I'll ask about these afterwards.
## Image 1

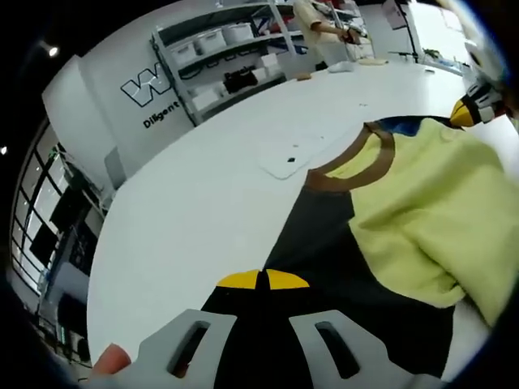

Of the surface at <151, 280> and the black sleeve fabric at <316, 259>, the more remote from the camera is the surface at <151, 280>.
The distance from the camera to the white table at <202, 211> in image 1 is 21.4 cm.
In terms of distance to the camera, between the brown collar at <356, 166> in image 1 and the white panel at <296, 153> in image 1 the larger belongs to the white panel.
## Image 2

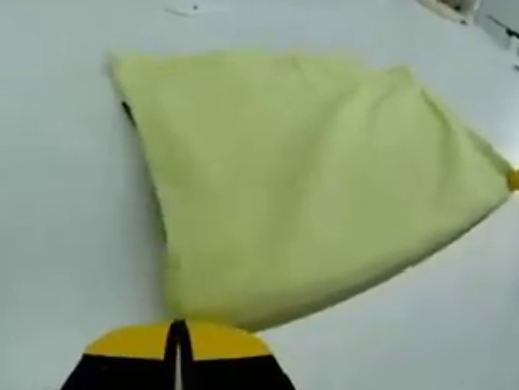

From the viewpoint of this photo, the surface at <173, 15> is 34.9 cm away.
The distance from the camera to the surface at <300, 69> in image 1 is 163.5 cm.
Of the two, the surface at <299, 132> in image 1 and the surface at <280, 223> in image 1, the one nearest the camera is the surface at <280, 223> in image 1.
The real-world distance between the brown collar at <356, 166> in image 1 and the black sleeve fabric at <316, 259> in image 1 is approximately 10.9 cm.
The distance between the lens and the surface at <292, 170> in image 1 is 20.5 cm.
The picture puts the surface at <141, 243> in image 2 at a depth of 15.6 cm.
